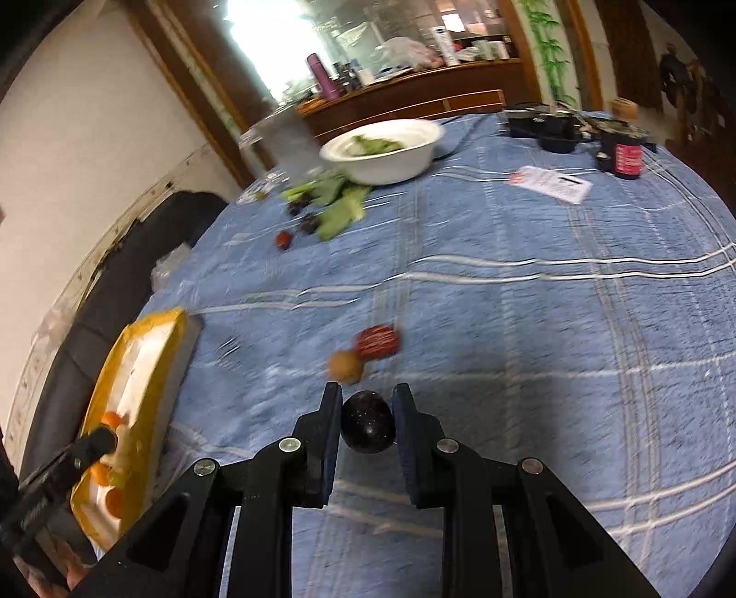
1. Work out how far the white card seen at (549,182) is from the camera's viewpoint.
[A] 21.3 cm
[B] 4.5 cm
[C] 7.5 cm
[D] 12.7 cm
[A] 21.3 cm
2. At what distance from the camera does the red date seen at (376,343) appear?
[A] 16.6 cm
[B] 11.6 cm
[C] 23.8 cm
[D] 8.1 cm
[A] 16.6 cm
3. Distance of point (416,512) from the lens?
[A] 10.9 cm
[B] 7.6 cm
[A] 10.9 cm
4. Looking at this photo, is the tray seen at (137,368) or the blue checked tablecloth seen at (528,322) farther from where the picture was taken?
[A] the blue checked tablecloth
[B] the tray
[B] the tray
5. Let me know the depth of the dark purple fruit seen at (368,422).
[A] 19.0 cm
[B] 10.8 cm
[B] 10.8 cm
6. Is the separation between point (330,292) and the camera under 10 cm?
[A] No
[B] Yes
[A] No
